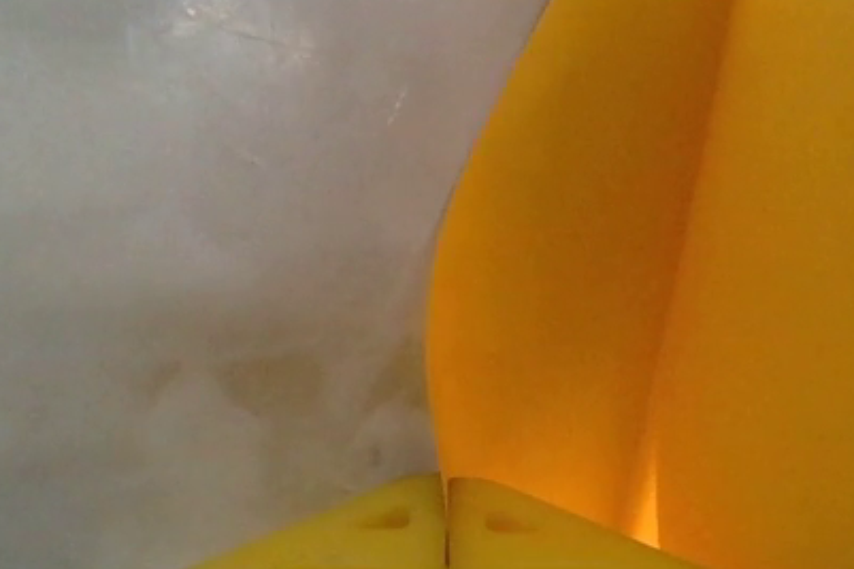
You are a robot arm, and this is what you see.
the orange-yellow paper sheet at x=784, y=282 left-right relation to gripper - right
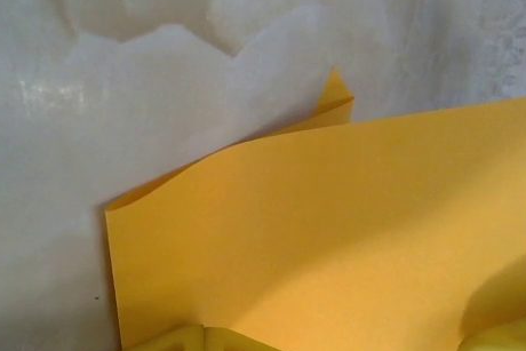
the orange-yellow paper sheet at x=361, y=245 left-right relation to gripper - right
